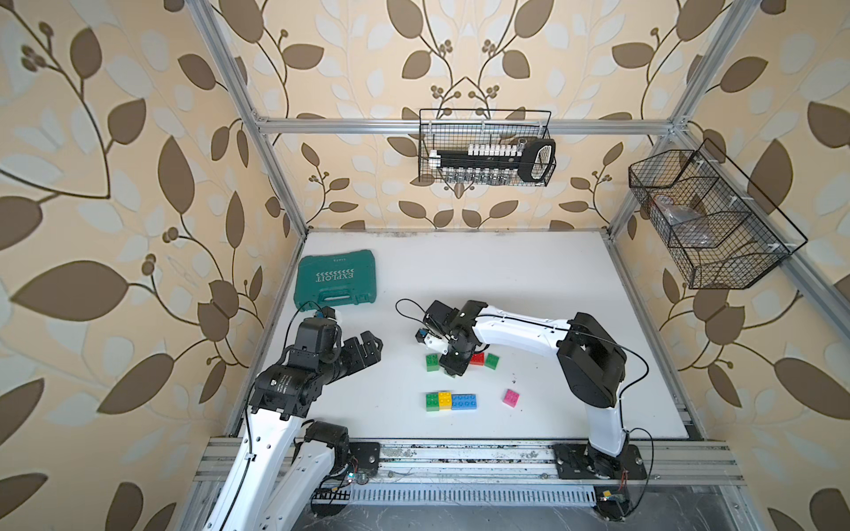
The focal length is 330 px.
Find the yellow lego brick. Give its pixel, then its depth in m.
(445, 398), 0.816 m
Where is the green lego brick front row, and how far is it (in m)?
(432, 400), 0.814 m
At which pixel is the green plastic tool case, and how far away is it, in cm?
(349, 278), 103.2 cm
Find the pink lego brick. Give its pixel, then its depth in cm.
(511, 398), 83.0 cm
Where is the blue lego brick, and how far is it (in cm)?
(458, 401), 83.0 cm
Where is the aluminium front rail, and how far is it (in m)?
(400, 462), 0.771 m
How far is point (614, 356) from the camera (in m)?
0.525
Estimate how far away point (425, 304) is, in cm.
73.4
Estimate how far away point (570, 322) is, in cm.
52.8
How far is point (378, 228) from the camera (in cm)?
126.2
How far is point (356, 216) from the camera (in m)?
1.202
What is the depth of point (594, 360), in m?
0.524
